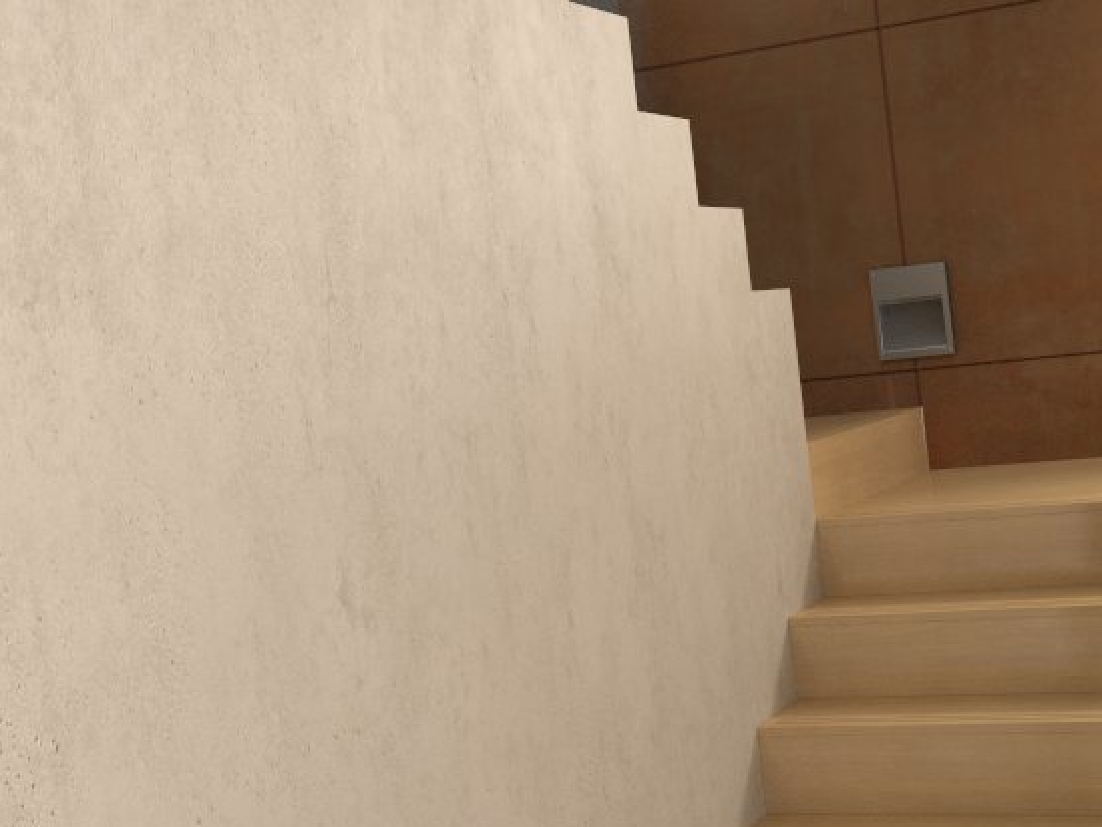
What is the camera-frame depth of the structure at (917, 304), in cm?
507.3
